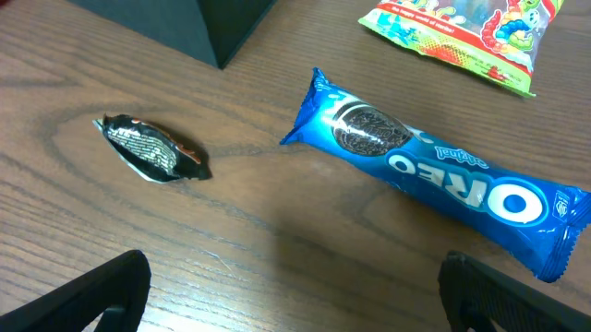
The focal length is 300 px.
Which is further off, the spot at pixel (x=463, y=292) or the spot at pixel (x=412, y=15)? the spot at pixel (x=412, y=15)
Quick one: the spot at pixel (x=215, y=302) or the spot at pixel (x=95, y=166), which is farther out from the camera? the spot at pixel (x=95, y=166)
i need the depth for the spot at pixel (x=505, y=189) 6.4 inches
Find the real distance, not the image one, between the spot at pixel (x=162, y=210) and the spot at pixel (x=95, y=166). 2.5 inches
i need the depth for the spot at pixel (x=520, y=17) 9.1 inches
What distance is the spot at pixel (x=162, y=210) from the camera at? 8.0 inches
